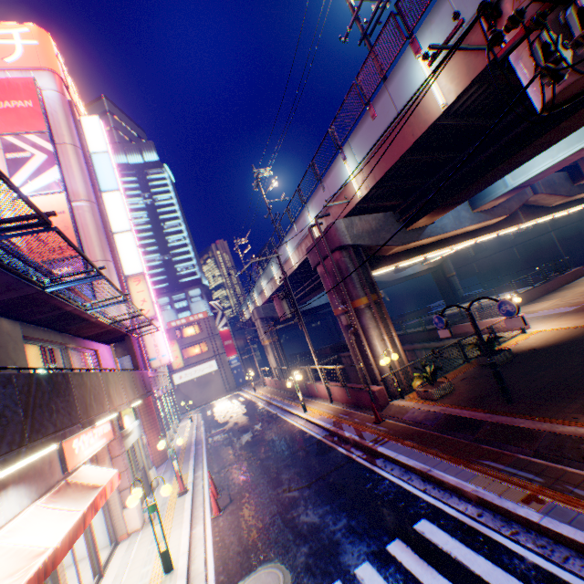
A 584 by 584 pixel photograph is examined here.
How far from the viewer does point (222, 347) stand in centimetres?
4475

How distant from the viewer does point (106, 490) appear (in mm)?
6926

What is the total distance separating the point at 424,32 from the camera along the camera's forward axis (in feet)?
28.8

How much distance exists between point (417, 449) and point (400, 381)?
5.81 meters

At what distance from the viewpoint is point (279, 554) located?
6938mm

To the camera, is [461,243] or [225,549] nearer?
[225,549]

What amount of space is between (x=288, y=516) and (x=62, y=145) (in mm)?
26105

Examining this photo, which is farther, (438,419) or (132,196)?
(132,196)

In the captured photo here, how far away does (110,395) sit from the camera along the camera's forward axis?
8.27 meters

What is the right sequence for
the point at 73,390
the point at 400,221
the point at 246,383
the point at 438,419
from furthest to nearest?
the point at 246,383 → the point at 400,221 → the point at 438,419 → the point at 73,390

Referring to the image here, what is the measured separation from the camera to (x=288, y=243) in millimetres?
22578

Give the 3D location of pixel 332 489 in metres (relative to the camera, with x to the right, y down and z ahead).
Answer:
(1.22, 5.95, 8.80)

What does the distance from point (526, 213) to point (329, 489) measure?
2408cm

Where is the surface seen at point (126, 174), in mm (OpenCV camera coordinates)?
(-42575, -30142, 75062)

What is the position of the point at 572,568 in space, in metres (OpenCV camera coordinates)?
(4.23, 4.17, 4.40)

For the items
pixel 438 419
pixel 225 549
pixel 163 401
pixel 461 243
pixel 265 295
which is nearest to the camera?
pixel 225 549

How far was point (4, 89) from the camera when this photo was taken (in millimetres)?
19375

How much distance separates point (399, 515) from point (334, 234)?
11.6 meters

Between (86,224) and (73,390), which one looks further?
(86,224)

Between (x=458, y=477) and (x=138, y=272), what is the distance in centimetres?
2188

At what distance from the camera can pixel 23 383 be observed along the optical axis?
4.44 metres

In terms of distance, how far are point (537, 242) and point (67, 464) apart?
57.0 meters

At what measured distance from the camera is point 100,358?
12.9m
